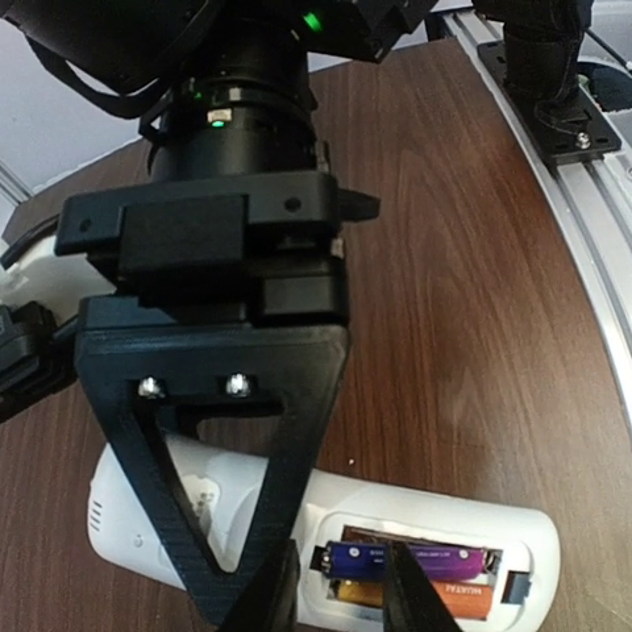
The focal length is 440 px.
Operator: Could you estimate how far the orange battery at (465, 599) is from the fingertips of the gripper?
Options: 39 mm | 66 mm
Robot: 39 mm
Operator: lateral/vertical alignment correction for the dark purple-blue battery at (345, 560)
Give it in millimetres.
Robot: Right: 1 mm and down: 8 mm.
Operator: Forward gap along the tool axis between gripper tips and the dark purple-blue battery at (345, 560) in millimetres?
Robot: 5 mm.
